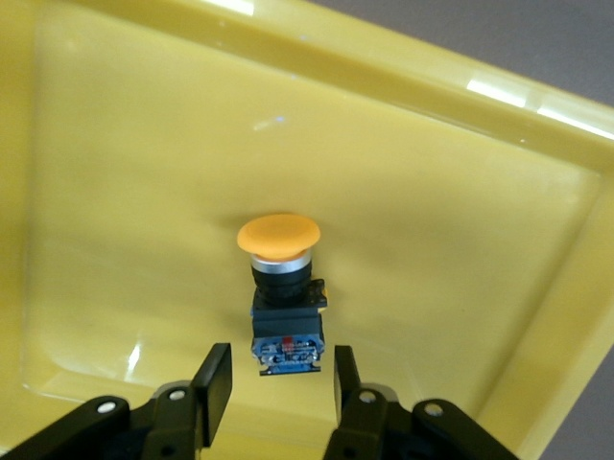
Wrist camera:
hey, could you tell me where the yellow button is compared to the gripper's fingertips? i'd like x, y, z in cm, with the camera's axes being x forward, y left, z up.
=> (0.6, 0.3, 5.7)
